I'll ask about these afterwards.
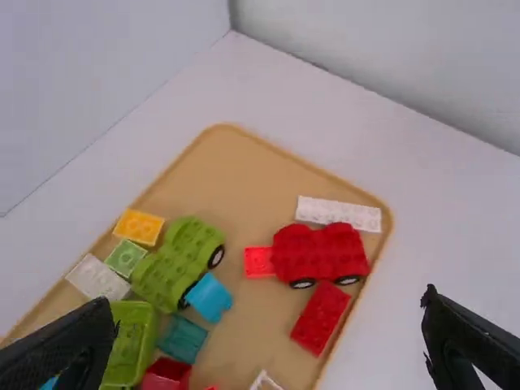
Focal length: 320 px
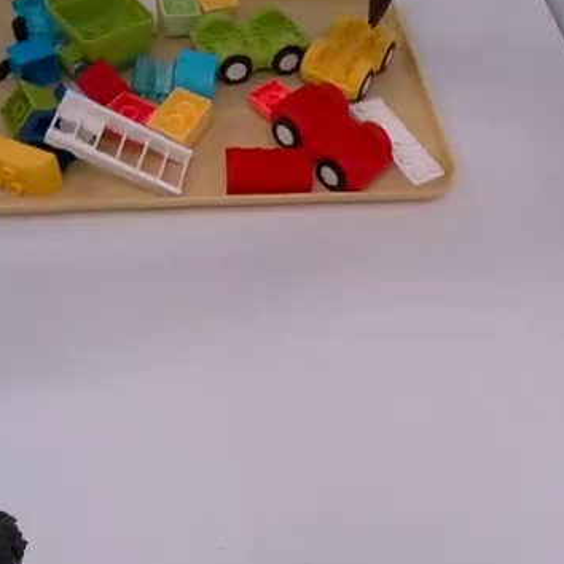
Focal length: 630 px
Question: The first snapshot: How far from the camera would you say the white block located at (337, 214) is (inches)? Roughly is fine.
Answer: 14 inches

